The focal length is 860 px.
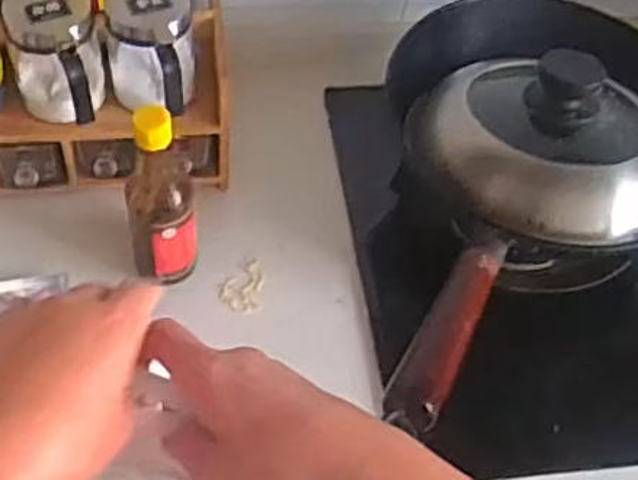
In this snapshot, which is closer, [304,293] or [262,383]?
[262,383]

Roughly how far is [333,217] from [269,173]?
0.082 meters

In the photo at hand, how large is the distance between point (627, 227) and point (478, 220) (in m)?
0.142

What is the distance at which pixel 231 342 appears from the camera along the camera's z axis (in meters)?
0.774

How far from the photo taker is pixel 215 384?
397 millimetres

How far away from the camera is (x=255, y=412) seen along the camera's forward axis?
390 mm

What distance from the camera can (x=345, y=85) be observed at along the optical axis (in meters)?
0.913

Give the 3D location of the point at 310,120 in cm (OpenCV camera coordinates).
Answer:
(-0.9, -12.6, 90.0)

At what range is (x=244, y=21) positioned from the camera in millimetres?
856

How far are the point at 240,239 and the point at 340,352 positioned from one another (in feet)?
0.504

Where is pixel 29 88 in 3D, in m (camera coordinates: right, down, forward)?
(-0.256, -0.135, 0.749)

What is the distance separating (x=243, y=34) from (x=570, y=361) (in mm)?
470

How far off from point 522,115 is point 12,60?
0.439 m

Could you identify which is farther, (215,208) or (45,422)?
(215,208)

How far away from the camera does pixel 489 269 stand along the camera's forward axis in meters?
0.592

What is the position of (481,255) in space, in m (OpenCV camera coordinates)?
(0.113, 0.011, 0.600)

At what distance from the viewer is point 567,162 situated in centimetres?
69.7

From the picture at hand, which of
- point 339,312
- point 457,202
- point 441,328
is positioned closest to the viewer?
point 441,328

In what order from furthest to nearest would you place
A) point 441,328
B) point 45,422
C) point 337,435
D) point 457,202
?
point 457,202 > point 441,328 > point 337,435 > point 45,422

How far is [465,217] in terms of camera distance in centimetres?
66.7

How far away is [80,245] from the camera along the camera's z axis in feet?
2.755

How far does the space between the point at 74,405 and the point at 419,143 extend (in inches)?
19.02

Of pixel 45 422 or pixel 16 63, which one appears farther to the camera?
pixel 16 63
